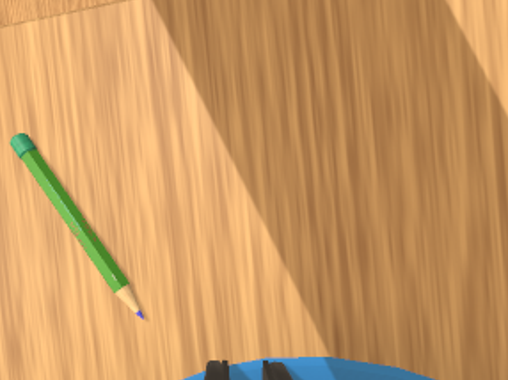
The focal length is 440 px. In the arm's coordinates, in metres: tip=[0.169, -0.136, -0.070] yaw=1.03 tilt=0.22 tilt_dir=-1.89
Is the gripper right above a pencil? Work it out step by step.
Pencil: at (75, 221)
Where the gripper would land: (247, 364)
Gap right in the image ~ -0.072 m
Gap up in the image ~ 0.046 m
Image right, in the arm's axes = (cos(yaw), sin(yaw)) = (cos(1.03), sin(1.03)) = (0.515, 0.857)
Image up, in the arm's axes = (-sin(yaw), cos(yaw)) = (-0.857, 0.515)
Move = gap right * image right + gap up * image up = -0.072 * (0.515, 0.857) + 0.046 * (-0.857, 0.515) = (-0.077, -0.038) m
Goal = tip + move = (0.169, -0.136) + (-0.077, -0.038) = (0.092, -0.174) m
Distance to move = sqrt((-0.077)**2 + (-0.038)**2) = 0.086 m
Lined up (within 0.02 m)? 0.086 >= 0.02, so no
